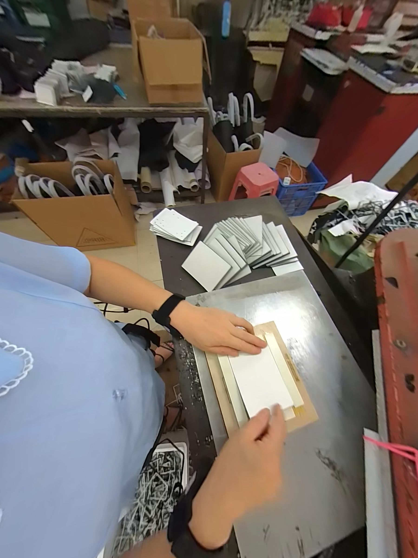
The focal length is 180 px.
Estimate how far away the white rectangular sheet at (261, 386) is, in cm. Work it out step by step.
Opposite edges: (266, 345), (288, 408)
Actual size ≈ 11.9 cm
Size in the image = sqrt((288 - 266)^2 + (408 - 345)^2) = 67 px
Distance from the camera = focal length * actual size / size in the image = 180 * 11.9 / 67 = 32.0 cm
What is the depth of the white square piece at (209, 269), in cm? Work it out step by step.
Opposite edges: (189, 253), (221, 280)
Actual size ≈ 10.2 cm
Size in the image = sqrt((221 - 189)^2 + (280 - 253)^2) = 42 px
Distance from the camera = focal length * actual size / size in the image = 180 * 10.2 / 42 = 43.7 cm
